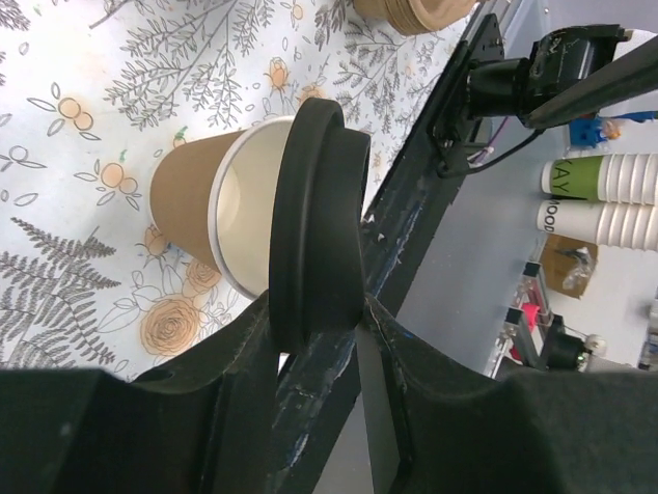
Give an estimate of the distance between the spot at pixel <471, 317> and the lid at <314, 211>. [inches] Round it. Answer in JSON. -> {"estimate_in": 24}
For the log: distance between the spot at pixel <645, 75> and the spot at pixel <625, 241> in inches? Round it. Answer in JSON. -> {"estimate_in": 29}
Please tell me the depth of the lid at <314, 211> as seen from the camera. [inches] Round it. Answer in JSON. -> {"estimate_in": 4}
